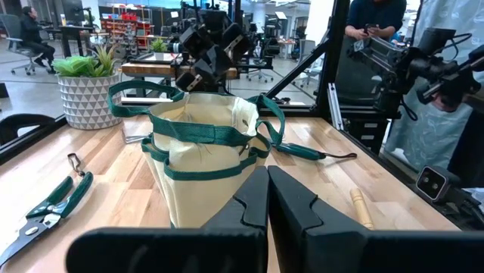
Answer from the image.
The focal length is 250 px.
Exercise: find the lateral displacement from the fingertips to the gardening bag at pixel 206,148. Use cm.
Left by 3.8 cm
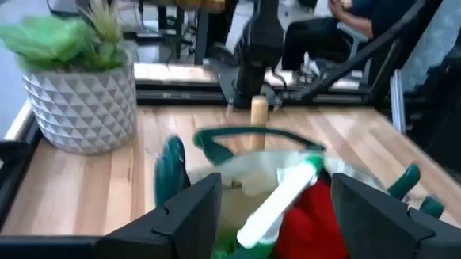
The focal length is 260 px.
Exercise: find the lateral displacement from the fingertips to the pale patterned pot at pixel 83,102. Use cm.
Left by 22.7 cm
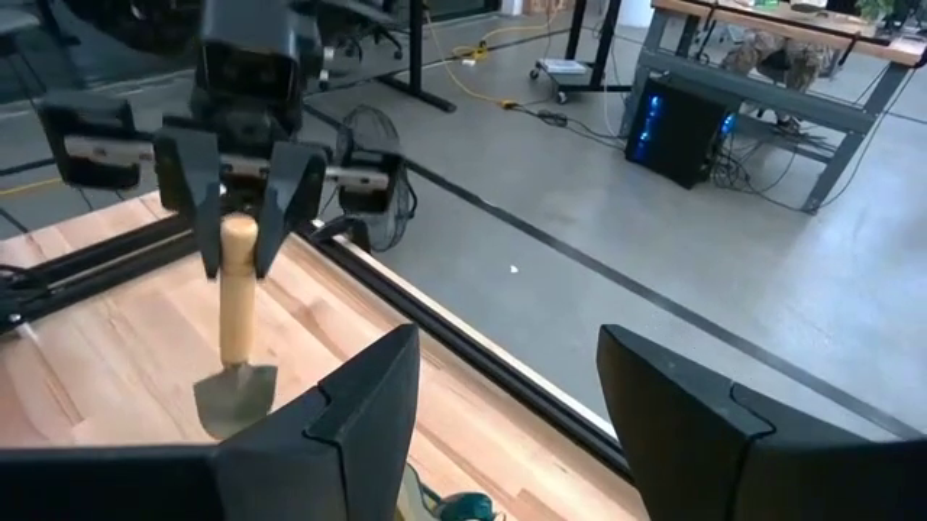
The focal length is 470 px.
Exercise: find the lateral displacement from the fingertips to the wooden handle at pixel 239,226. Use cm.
Left by 12.6 cm
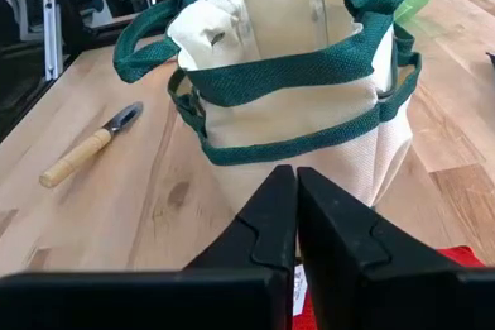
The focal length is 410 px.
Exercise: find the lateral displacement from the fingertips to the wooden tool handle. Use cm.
Left by 19.9 cm
